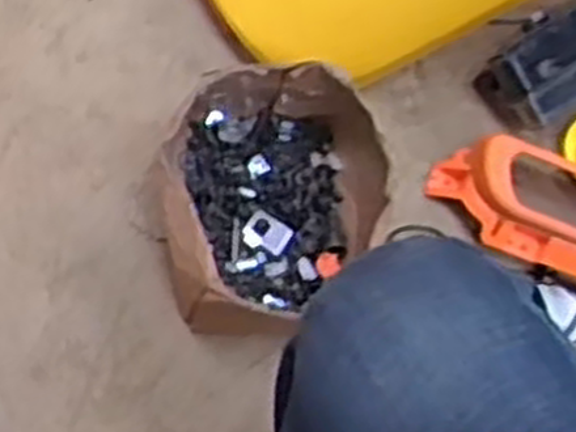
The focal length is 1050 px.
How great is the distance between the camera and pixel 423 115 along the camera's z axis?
96.8 cm

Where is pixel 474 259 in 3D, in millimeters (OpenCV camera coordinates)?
(73, 19, 458)

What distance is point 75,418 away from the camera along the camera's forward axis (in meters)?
0.819

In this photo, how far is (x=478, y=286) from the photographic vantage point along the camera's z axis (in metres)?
0.443

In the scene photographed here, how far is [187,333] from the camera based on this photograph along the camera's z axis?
863mm

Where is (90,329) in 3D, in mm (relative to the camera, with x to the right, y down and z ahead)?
(-163, 94, 860)

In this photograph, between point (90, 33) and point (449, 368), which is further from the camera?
point (90, 33)

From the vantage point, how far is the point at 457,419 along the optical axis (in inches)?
15.97

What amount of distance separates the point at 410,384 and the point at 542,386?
4.9 centimetres

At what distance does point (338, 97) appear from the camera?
2.878 ft

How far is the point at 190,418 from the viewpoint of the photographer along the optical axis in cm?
87.4

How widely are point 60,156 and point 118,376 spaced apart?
19.1 cm

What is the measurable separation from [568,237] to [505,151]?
0.084 meters

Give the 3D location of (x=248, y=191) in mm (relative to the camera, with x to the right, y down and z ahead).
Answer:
(-36, -20, 910)

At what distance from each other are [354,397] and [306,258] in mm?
472

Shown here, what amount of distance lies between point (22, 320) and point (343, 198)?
0.288 metres

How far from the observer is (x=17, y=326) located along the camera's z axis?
0.847m

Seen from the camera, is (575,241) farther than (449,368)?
Yes

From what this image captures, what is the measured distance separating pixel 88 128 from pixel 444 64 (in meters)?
0.325

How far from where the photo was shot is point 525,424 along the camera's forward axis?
0.409 metres

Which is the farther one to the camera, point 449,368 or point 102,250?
point 102,250
